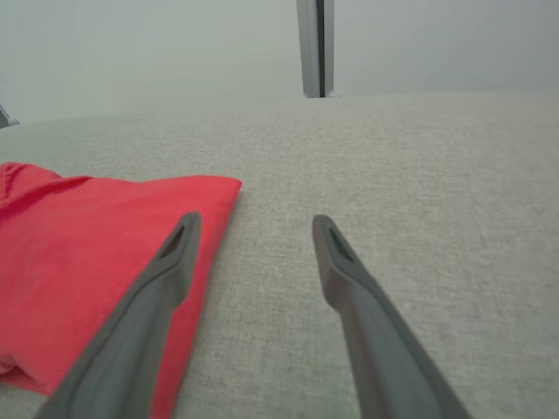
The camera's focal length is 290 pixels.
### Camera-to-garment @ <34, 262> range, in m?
0.141 meters from the camera.

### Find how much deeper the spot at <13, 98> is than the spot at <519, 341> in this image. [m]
It's 0.652 meters farther away.

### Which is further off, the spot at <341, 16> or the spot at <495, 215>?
Probably the spot at <341, 16>.

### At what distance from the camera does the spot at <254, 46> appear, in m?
0.568 meters from the camera.

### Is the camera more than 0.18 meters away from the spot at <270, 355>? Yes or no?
no

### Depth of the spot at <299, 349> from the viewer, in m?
The depth is 0.131 meters.

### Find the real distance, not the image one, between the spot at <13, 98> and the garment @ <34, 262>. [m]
Straight line: 0.993 meters.

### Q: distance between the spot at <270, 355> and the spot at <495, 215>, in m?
I get 0.151 meters.

